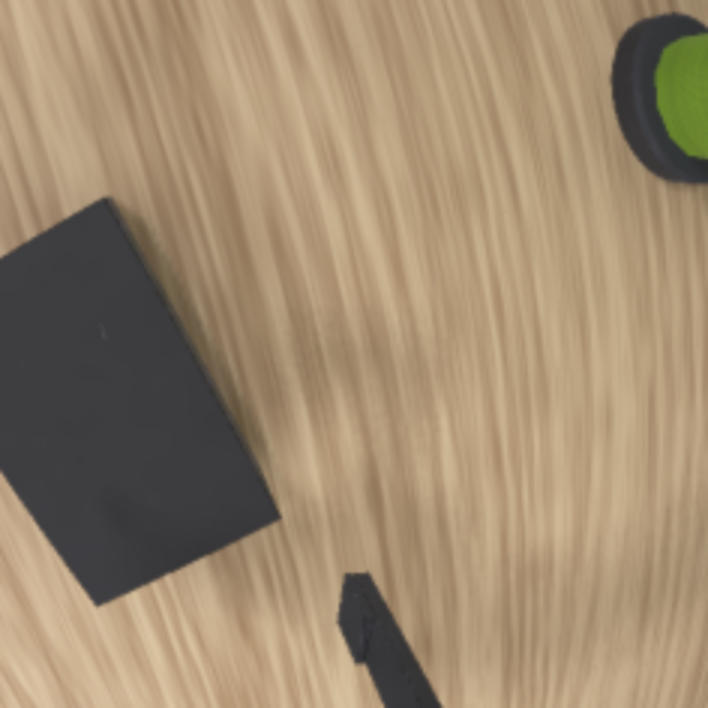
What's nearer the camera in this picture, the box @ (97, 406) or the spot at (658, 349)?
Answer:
the box @ (97, 406)
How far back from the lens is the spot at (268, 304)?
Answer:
around 0.289 meters
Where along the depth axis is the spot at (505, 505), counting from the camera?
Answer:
around 0.354 meters
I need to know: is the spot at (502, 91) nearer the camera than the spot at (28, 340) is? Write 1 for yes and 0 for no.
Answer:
0
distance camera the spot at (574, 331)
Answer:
around 0.341 meters
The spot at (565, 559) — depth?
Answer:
around 0.380 meters
